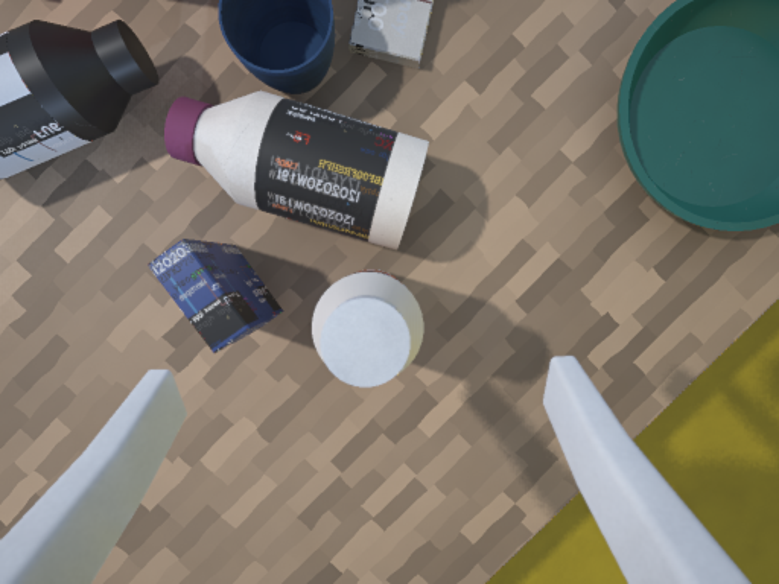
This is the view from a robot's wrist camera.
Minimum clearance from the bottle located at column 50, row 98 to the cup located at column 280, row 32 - 4 cm
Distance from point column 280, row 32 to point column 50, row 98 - 11 cm
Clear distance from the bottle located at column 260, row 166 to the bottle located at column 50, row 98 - 2 cm
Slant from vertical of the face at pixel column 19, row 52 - 81 degrees
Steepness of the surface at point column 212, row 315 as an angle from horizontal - 0 degrees
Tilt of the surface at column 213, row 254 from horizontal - 90 degrees
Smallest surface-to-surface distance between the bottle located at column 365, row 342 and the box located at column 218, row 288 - 3 cm
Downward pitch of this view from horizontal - 86 degrees
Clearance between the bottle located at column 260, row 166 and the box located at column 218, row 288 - 2 cm
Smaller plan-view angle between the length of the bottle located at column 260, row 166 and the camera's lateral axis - 16 degrees
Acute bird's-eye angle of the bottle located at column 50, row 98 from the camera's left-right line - 23 degrees
